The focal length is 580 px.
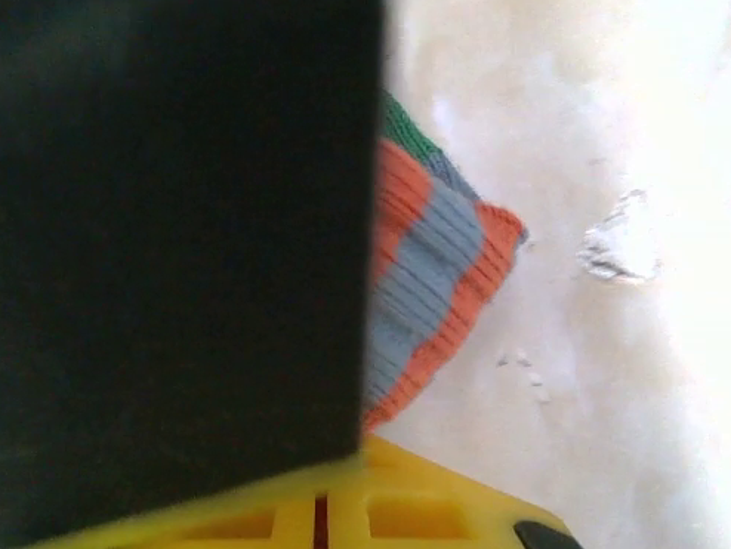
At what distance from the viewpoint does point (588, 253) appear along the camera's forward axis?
0.376ft

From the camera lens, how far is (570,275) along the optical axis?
115 mm

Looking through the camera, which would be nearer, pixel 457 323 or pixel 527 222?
pixel 457 323

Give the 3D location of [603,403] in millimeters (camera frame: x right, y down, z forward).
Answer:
(43, 24, 112)

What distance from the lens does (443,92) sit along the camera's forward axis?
0.121m

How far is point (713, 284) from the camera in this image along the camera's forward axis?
4.39 inches

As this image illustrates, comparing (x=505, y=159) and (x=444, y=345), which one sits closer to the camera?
(x=444, y=345)

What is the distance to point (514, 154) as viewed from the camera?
118mm

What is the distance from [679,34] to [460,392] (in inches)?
3.24

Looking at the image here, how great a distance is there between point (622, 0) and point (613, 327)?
0.066 metres

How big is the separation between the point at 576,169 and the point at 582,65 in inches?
0.85

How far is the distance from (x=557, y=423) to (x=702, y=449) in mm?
25

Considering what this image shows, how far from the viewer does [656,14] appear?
118 millimetres

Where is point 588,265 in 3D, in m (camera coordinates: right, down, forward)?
(0.042, -0.002, 0.114)

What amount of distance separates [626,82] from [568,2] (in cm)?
2.1

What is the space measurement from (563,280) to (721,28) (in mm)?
58

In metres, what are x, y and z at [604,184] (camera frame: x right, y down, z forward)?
(0.046, -0.018, 0.116)

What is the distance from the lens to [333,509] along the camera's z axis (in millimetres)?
68

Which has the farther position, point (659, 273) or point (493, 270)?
point (659, 273)

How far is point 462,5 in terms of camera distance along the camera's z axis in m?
0.123

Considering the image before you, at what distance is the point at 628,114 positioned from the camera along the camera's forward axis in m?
0.116
